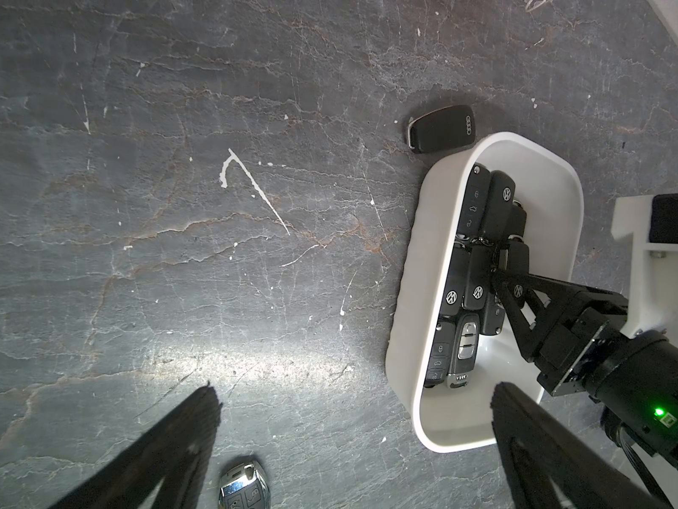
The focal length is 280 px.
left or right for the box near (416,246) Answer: right
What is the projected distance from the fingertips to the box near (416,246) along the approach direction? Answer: 0.159 metres
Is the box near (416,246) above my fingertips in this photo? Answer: yes
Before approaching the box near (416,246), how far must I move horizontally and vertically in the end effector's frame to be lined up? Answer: 0.054 metres to the right, 0.026 metres down
